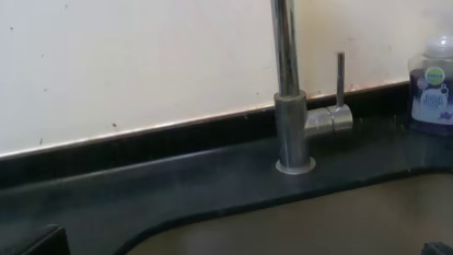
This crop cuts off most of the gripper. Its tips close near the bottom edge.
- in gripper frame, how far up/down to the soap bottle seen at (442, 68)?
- 0.072 meters down
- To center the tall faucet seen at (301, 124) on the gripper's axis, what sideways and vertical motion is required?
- 0.063 meters right, 0.118 meters down
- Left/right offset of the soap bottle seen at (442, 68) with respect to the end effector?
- 0.247 meters right
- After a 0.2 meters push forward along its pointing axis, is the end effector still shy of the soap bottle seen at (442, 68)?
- Yes
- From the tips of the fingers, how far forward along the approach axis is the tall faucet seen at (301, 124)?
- About 0.301 meters
